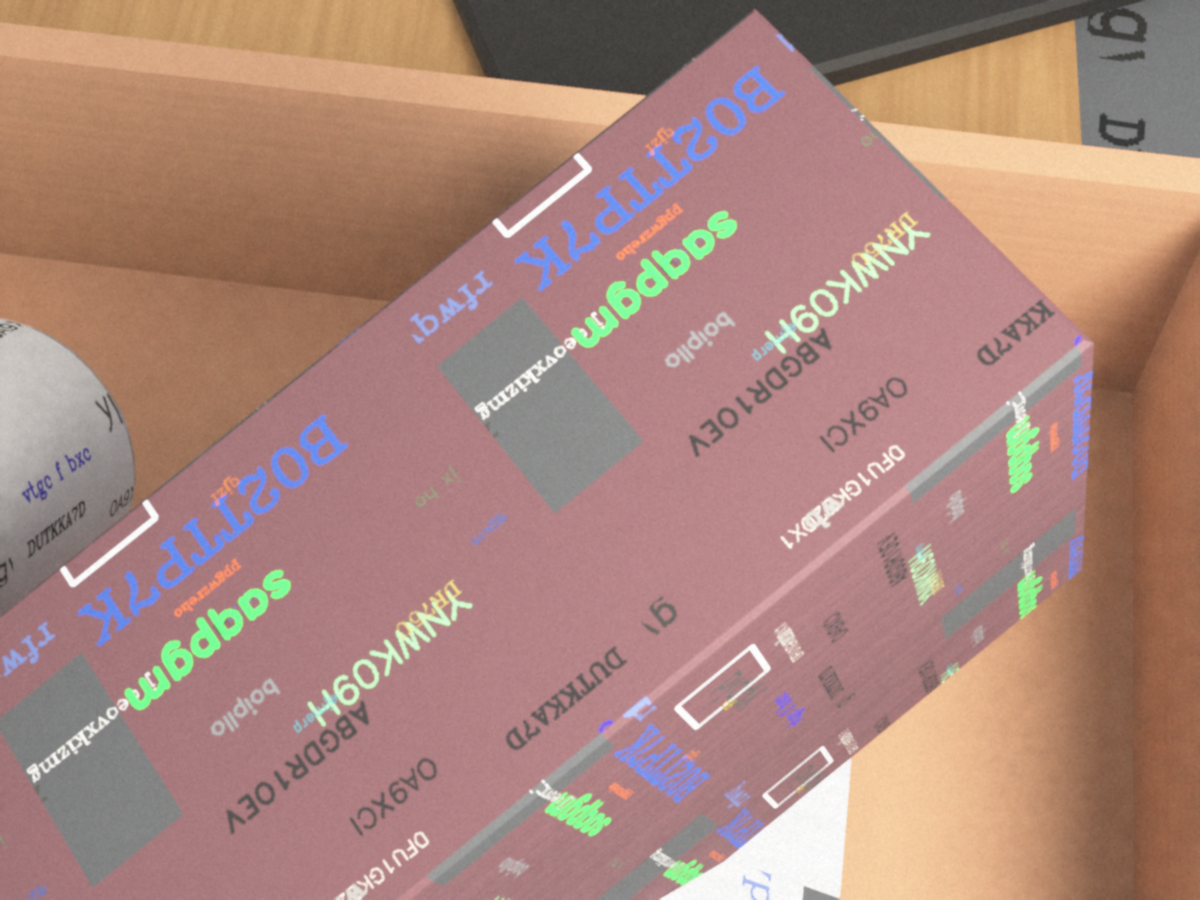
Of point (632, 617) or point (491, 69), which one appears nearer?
point (632, 617)

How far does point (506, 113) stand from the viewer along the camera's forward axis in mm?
369

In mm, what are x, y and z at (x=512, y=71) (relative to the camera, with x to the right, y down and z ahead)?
(-22, -96, 460)

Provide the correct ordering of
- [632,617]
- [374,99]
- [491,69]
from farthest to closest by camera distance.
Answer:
1. [491,69]
2. [374,99]
3. [632,617]

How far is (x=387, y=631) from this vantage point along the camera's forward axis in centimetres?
20.9

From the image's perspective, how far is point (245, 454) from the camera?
22.1cm

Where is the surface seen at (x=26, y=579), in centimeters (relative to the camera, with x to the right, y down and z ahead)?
(-9.6, 2.2, 30.3)

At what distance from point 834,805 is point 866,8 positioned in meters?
0.244

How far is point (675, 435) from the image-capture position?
209mm

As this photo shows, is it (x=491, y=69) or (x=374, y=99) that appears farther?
(x=491, y=69)

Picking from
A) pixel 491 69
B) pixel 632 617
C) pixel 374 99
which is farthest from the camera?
pixel 491 69

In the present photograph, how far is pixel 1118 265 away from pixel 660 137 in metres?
0.189

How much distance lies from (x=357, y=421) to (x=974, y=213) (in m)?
0.193

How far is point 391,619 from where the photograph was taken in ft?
0.688

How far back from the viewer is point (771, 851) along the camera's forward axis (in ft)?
0.964

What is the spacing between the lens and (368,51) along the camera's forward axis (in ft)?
1.566

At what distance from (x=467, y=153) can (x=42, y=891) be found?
8.25 inches

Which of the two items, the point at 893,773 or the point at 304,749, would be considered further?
the point at 893,773

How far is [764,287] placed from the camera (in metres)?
0.212

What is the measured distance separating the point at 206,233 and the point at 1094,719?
0.740 ft

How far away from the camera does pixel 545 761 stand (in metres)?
0.200

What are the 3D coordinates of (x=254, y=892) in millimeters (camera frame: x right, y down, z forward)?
(-39, 49, 203)

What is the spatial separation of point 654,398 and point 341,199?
0.207 m
